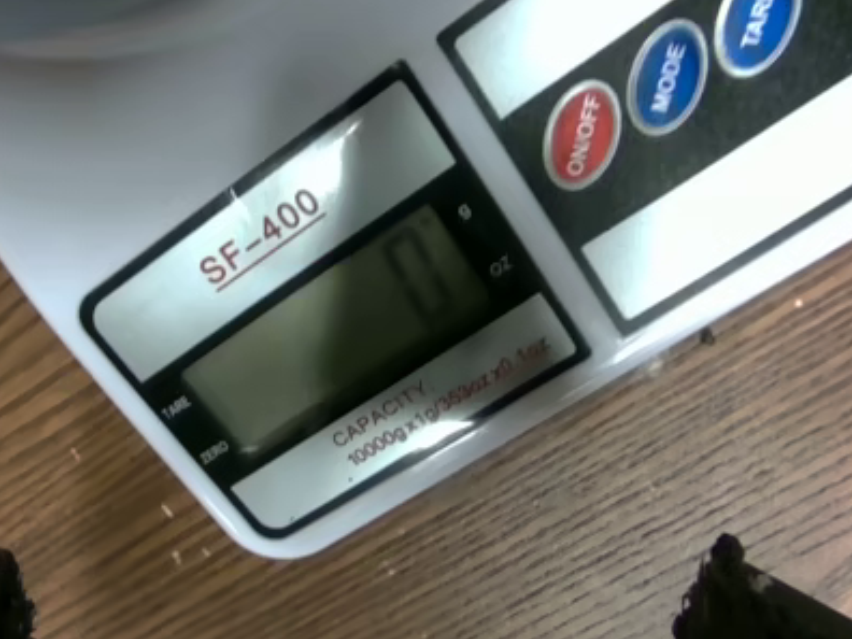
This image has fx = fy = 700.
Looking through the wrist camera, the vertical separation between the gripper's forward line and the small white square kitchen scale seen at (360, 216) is 4 cm up.
